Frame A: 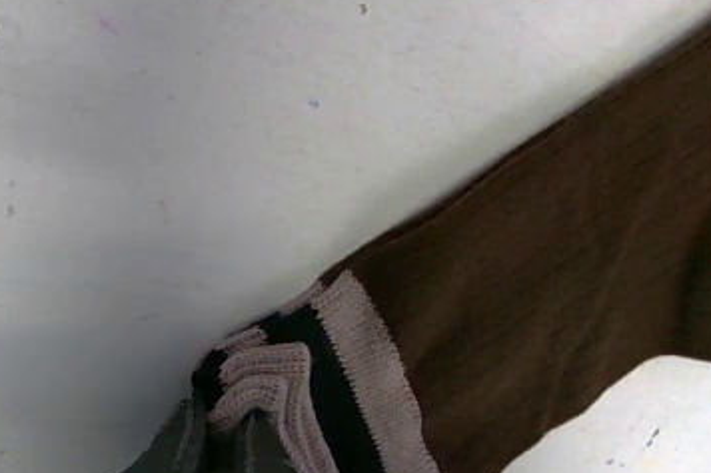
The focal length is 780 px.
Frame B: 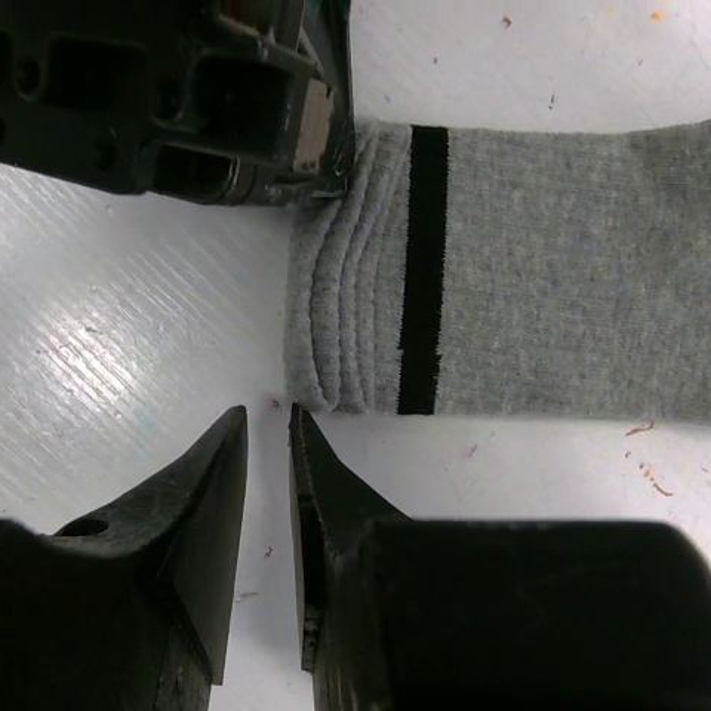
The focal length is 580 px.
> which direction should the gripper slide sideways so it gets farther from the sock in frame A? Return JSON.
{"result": "left"}
